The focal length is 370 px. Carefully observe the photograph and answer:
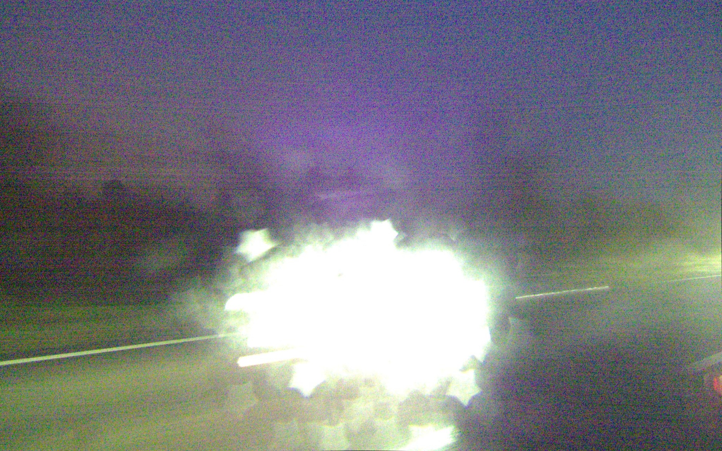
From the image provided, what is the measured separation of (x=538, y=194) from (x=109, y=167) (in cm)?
1439

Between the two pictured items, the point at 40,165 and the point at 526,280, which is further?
the point at 40,165

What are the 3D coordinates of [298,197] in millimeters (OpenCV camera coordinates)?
(-1771, -795, 10069)

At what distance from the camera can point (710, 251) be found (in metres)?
23.2

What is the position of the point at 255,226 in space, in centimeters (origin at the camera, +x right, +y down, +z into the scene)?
(-266, -4, 911)

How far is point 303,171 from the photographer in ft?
33.9

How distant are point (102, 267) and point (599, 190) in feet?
66.2

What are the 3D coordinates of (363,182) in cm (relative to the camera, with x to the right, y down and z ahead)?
(0, -128, 1082)

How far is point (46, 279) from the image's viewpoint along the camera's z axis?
7.02m

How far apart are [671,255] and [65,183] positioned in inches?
1026

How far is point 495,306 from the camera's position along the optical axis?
4195mm

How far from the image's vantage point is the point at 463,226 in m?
13.6

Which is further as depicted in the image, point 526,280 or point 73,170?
point 73,170

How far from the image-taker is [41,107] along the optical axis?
7.97 m

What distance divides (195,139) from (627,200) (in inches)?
776

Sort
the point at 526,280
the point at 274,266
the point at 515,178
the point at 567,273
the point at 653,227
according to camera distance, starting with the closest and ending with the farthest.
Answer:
the point at 526,280, the point at 567,273, the point at 274,266, the point at 515,178, the point at 653,227

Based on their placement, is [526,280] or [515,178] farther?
[515,178]

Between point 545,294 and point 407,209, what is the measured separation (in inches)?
327

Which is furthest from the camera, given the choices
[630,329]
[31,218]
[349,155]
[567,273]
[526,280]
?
[349,155]

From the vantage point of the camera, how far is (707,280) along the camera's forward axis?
1125 cm

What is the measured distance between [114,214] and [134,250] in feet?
2.88

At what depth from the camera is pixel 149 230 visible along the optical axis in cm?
885

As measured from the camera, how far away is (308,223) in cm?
915
